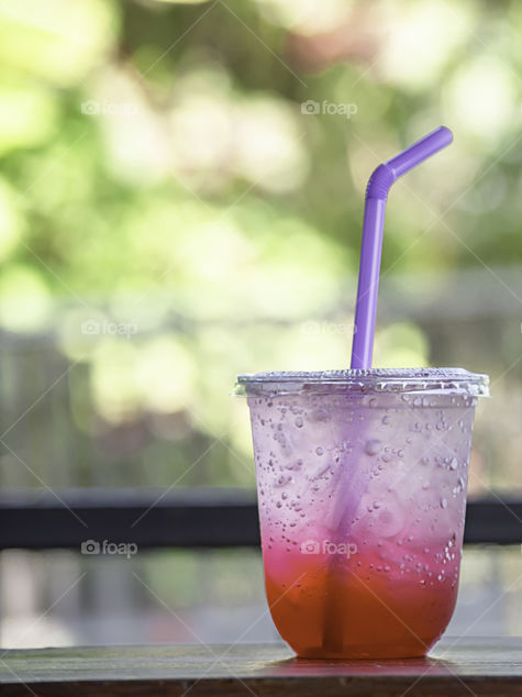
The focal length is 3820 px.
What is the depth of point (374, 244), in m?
1.47
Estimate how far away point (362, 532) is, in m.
1.46
